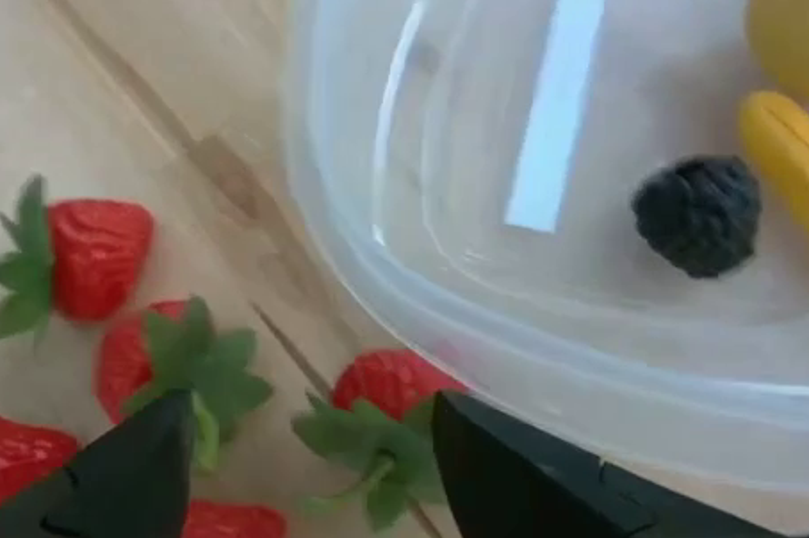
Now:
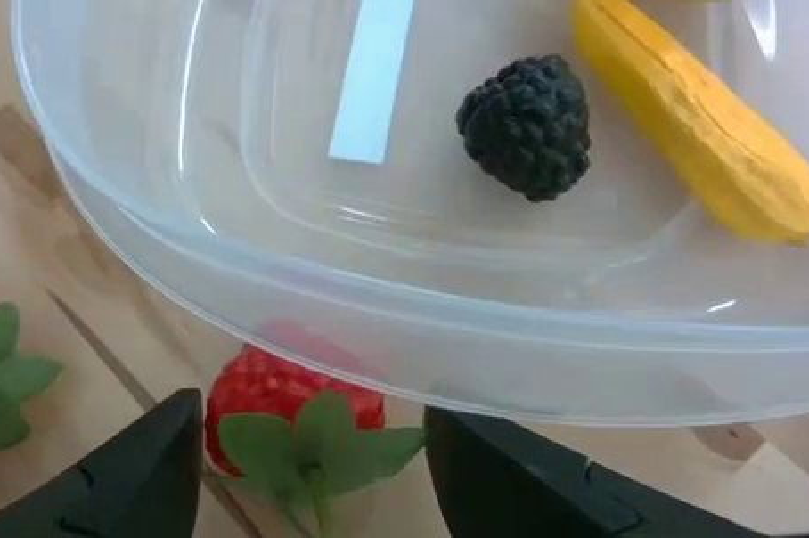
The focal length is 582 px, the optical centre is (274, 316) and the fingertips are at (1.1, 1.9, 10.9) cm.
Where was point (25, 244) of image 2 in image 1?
[230, 259]
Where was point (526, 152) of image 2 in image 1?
[702, 239]
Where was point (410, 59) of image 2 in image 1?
[582, 141]
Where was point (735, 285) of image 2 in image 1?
out of view
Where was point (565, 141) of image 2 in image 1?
[739, 232]
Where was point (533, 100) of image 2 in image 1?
[717, 197]
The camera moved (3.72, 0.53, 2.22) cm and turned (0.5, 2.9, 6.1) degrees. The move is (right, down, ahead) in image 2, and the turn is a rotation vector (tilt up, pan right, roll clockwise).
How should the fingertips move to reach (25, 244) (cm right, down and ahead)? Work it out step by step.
In image 1: (230, 259)
Lens distortion: small
Without the rotation = (230, 259) rotated by (-0.5, -2.9, -6.1) degrees = (195, 270)
Disparity in x = 195 - 25 = 170 px
Pixels from centre = 195 - 274 = -79 px
Depth = (focal length * move right - pixels from centre * move ahead) / disparity = (582 * 3.72 - (-79) * 2.22) / 170 = (2165.04 - (-175.38)) / 170 = 2340.42 / 170 = 13.8 cm
Right of the camera = (x - centre x) * depth / focal length = (25 - 274) * 13.8 / 582 = -5.9 cm
Down from the camera = (y - centre y) * depth / focal length = (244 - 316) * 13.8 / 582 = -1.7 cm
Offset = (right, down, depth) - fingertips = (-5.9, -1.7, 13.8) - (1.1, 1.9, 10.9) = (-7.0, -3.6, 2.9) cm
Between the fingers? no
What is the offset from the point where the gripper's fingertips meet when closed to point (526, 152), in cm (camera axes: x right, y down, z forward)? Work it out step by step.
In image 1: (702, 239)
Lens distortion: small
Without the rotation = (702, 239) rotated by (-0.5, -2.9, -6.1) degrees = (648, 205)
Disparity in x = 648 - 526 = 122 px
Pixels from centre = 648 - 274 = 374 px
Depth = (focal length * move right - pixels from centre * move ahead) / disparity = (582 * 3.72 - 374 * 2.22) / 122 = (2165.04 - 830.28) / 122 = 1334.76 / 122 = 10.9 cm
Right of the camera = (x - centre x) * depth / focal length = (526 - 274) * 10.9 / 582 = 4.7 cm
Down from the camera = (y - centre y) * depth / focal length = (152 - 316) * 10.9 / 582 = -3.1 cm
Offset = (right, down, depth) - fingertips = (4.7, -3.1, 10.9) - (1.1, 1.9, 10.9) = (3.6, -5.0, 0.0) cm
Between the fingers? no
